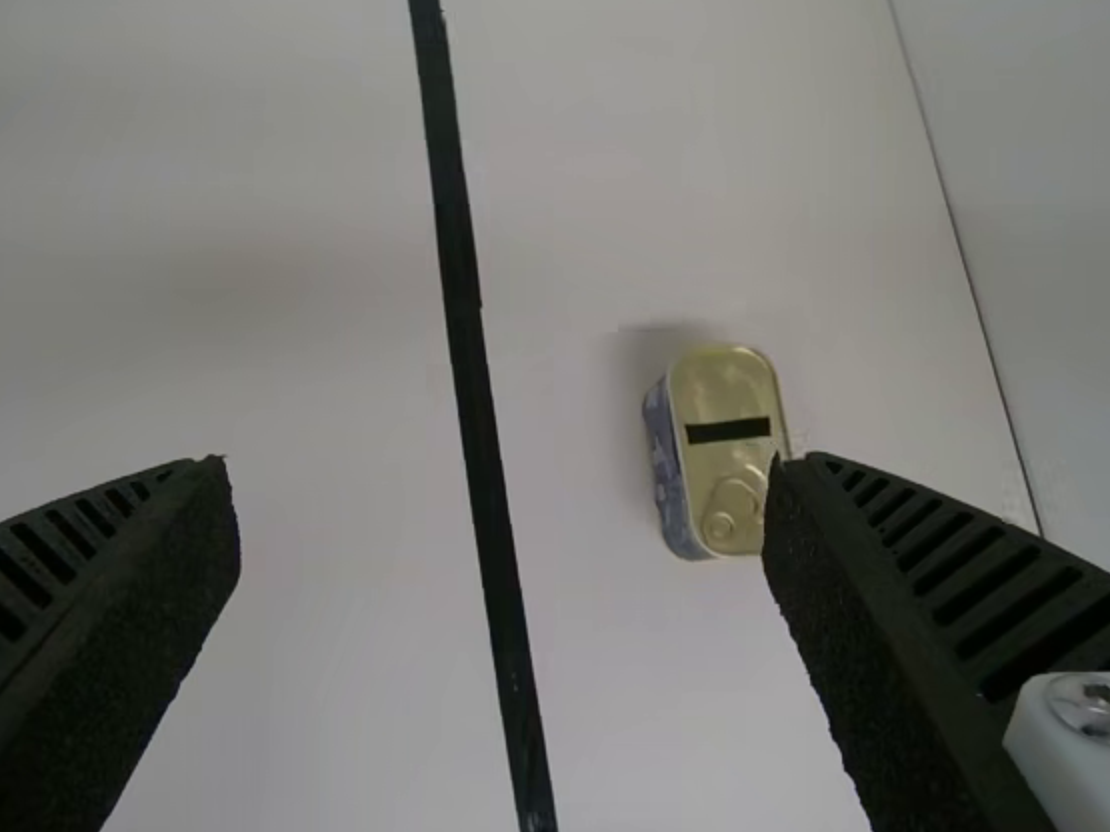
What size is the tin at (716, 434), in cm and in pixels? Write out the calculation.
True size ~ 10.0 cm
Opposite edges: (702, 345), (735, 556)
Size in pixels = sqrt((735 - 702)**2 + (556 - 345)**2) = 214 px
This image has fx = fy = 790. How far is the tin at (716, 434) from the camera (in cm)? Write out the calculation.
Depth = focal length * true size / size in pixels = 790 * 10.0 / 214 = 36.9 cm
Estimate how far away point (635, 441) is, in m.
0.41
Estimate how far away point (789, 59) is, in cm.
49.2
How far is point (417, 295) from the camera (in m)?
0.40
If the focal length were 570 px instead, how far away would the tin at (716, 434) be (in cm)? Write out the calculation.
Depth = focal length * true size / size in pixels = 570 * 10.0 / 214 = 26.6 cm
